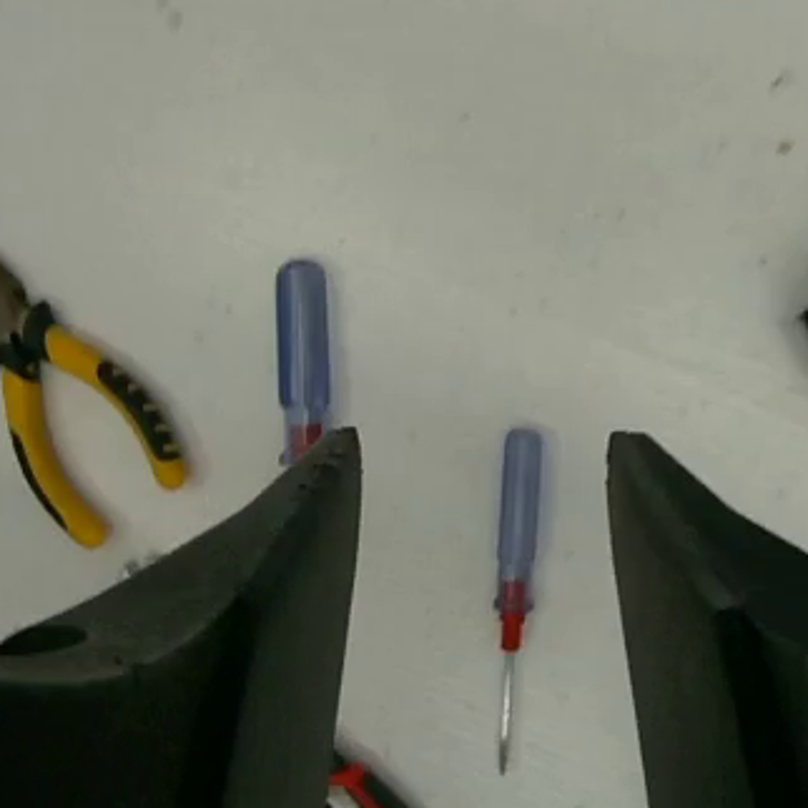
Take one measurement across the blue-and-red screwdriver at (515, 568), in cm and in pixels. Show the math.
Real size ≈ 13.2 cm
Edges: (503, 774), (524, 428)
Size in pixels = √((524 - 503)² + (774 - 428)²) = 347 px
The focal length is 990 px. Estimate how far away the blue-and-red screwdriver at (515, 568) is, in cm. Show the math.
Depth = focal length × real size / size in pixels = 990 × 13.2 / 347 = 37.7 cm
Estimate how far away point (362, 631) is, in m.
0.385
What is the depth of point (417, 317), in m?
0.395
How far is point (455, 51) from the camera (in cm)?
40.5
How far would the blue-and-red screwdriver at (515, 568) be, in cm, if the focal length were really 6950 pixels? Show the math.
Depth = focal length × real size / size in pixels = 6950 × 13.2 / 347 = 264.4 cm
